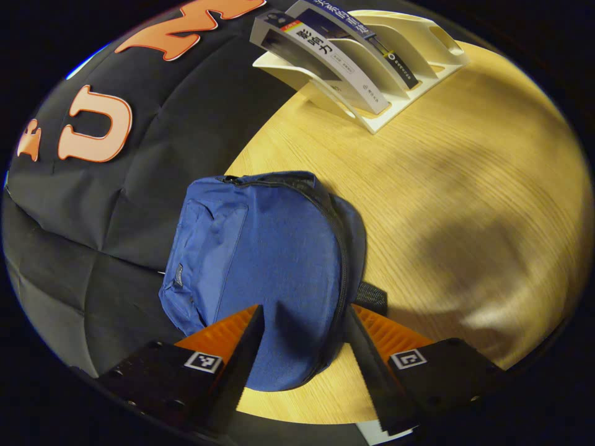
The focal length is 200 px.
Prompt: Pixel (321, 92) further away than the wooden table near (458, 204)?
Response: Yep.

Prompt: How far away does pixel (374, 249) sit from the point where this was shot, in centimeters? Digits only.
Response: 20.3

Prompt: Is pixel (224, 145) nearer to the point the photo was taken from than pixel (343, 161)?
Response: Nope.

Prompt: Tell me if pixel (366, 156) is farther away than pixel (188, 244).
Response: Nope.

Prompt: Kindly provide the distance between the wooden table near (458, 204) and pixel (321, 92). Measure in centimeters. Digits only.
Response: 24.8

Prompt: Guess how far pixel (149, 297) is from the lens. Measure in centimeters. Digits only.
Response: 52.0

